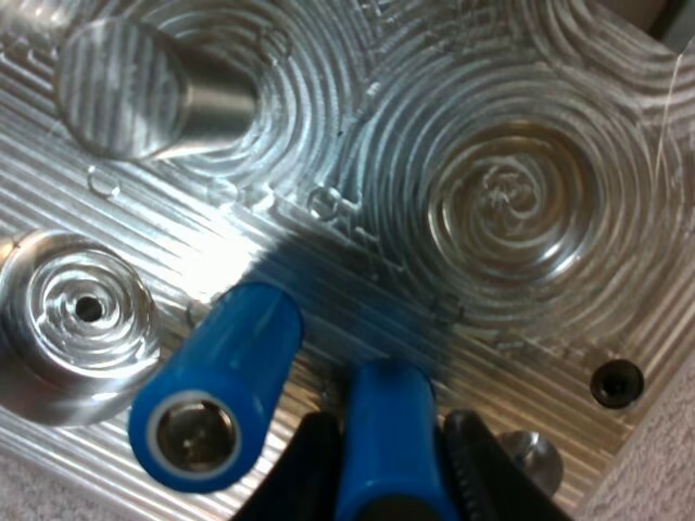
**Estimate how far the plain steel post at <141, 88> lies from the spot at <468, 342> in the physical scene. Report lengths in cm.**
8.0

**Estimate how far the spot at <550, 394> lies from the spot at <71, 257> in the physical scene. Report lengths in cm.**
9.9

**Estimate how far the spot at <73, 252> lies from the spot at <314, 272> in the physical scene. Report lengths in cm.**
4.7

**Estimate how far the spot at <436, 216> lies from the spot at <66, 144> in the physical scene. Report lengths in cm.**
7.1

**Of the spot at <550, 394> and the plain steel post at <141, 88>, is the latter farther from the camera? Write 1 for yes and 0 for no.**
0

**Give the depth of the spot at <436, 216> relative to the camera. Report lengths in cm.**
12.7

